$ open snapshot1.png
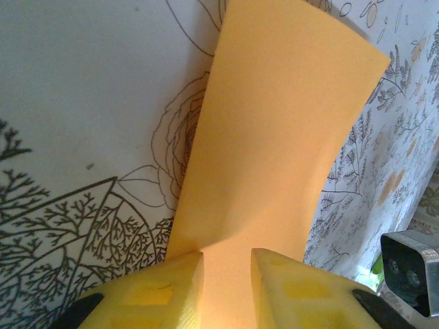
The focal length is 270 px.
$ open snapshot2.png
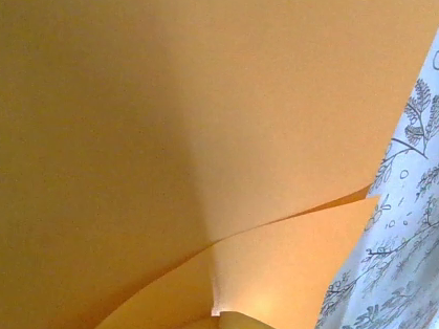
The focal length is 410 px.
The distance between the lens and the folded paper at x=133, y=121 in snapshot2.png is 5.3 cm.
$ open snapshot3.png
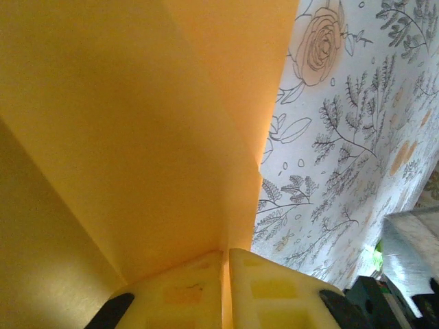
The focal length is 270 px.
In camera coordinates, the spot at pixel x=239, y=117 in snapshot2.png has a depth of 6.5 cm.
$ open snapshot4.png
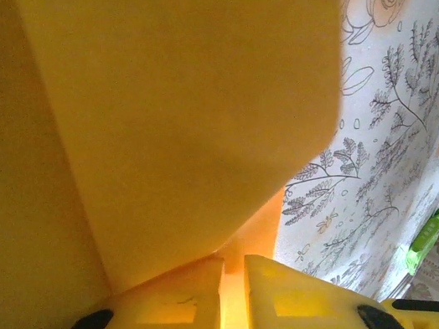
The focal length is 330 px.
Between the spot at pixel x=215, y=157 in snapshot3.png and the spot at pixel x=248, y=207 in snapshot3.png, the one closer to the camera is the spot at pixel x=215, y=157 in snapshot3.png.
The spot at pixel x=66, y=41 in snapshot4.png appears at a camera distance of 4.7 cm.
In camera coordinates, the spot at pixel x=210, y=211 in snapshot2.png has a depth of 7.1 cm.
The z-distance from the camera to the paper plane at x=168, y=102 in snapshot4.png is 6.3 cm.
